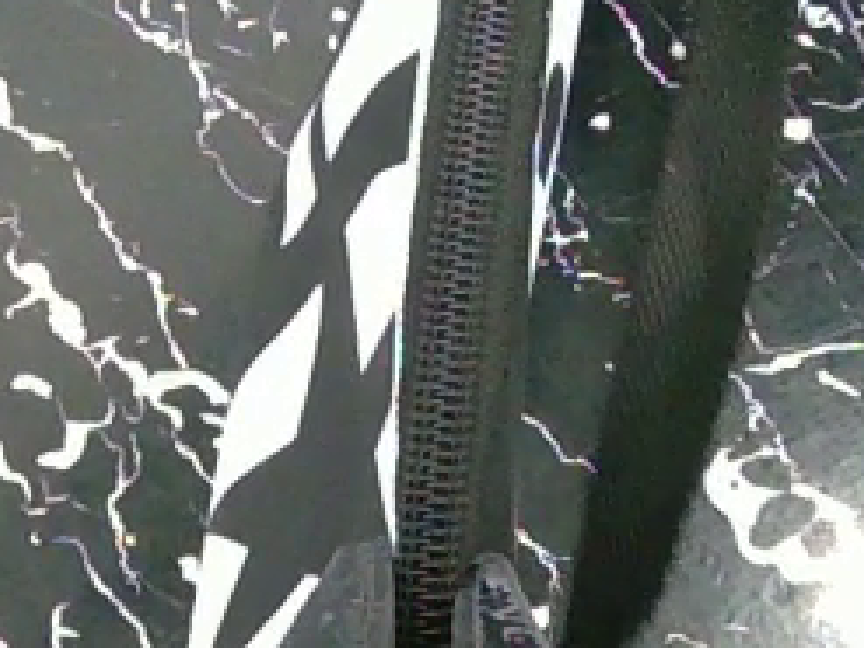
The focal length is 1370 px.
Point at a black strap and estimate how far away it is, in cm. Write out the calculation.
Position in the image: (718, 169)
Edges: (672, 123), (779, 140)
Size in the image = √((779 − 672)² + (140 − 123)²) = 108 px
Actual size ≈ 2.7 cm
Depth = focal length × actual size ÷ size in the image = 1370 × 2.7 ÷ 108 = 34.3 cm
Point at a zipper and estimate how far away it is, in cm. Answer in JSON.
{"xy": [470, 264], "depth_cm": 15.3}
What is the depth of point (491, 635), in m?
0.117
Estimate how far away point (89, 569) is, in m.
0.357
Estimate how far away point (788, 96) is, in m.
0.340
